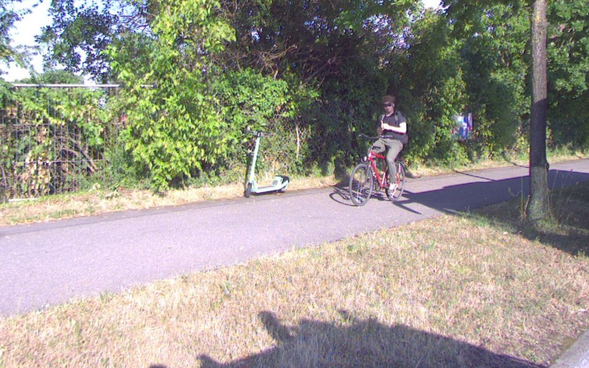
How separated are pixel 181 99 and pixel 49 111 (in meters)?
2.38

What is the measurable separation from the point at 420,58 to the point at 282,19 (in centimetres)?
558

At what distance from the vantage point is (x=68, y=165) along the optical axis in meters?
9.63

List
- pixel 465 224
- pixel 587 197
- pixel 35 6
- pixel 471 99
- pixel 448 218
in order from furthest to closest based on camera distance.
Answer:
pixel 471 99 → pixel 587 197 → pixel 35 6 → pixel 448 218 → pixel 465 224

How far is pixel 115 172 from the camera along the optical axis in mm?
9097

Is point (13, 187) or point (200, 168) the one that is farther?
point (200, 168)

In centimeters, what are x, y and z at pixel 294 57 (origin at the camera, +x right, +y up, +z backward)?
(-2, 289, -1280)

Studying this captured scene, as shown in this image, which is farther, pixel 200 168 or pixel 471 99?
pixel 471 99

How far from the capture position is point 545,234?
24.1 feet

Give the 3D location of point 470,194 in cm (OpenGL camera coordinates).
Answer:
(354, -17, -1160)

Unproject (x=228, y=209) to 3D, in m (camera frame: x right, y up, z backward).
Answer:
(-1.01, -0.37, -8.15)

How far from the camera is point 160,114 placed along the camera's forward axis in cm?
894

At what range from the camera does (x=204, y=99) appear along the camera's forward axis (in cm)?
955

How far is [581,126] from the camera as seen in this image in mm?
30346

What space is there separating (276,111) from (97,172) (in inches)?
171

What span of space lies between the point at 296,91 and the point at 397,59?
422 cm

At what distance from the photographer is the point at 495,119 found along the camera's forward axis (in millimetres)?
20122

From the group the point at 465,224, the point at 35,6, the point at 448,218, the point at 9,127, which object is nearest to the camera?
the point at 465,224

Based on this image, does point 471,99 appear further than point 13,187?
Yes

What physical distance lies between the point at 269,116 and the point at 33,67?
5.36m

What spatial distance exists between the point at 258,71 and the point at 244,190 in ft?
10.3

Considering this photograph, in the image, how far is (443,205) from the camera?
9.91 meters

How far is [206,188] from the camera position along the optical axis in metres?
9.52
